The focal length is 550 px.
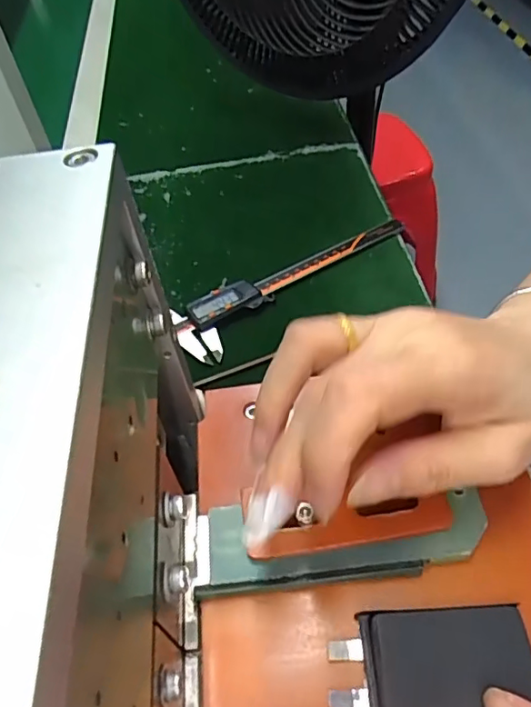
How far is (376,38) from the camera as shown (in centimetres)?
49.6

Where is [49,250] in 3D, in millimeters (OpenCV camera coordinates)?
(-53, -25, 135)

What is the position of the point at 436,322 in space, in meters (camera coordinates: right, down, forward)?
(0.059, -0.011, 0.187)

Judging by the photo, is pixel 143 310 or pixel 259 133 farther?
pixel 259 133

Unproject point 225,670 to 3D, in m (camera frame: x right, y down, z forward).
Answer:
(-0.014, 0.110, 0.190)

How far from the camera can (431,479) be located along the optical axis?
0.579 feet

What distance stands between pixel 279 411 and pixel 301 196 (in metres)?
0.402

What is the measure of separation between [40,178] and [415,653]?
0.196 metres

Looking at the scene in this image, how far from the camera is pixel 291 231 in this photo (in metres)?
0.518

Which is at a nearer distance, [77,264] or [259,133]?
[77,264]

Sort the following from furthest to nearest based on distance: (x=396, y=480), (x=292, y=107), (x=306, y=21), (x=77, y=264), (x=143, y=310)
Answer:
(x=292, y=107)
(x=306, y=21)
(x=143, y=310)
(x=396, y=480)
(x=77, y=264)

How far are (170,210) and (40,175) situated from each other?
40.2 cm

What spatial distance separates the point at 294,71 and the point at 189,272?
0.811ft

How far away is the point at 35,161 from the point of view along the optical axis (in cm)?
16.2

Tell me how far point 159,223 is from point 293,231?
0.430ft

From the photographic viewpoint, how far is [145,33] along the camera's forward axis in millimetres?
789

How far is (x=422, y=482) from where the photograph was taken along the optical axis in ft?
0.577

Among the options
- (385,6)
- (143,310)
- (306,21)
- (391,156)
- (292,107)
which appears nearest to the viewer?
(143,310)

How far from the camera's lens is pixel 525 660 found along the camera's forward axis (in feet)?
0.605

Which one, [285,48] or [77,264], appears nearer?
[77,264]

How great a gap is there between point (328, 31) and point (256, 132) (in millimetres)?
172

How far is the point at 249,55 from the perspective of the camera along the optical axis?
0.586m

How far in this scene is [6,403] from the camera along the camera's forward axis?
10.7 centimetres
